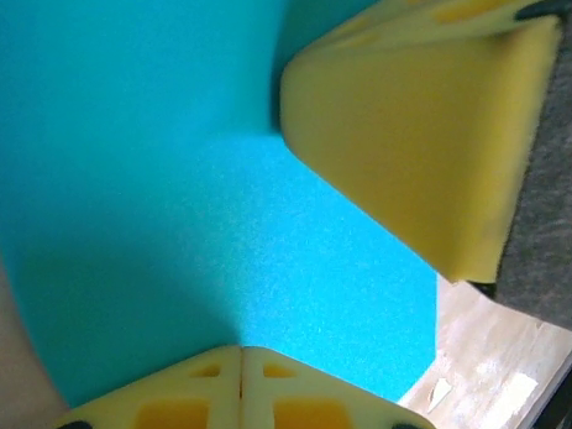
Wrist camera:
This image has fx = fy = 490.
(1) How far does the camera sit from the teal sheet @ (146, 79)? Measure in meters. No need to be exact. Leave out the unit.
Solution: 0.06
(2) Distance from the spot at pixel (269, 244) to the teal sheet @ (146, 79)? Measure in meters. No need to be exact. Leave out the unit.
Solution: 0.04
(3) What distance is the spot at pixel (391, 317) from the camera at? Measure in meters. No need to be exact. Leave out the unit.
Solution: 0.13
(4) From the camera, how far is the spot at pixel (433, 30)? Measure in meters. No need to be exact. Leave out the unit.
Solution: 0.06
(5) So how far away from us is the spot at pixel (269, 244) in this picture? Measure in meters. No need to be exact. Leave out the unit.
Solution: 0.09
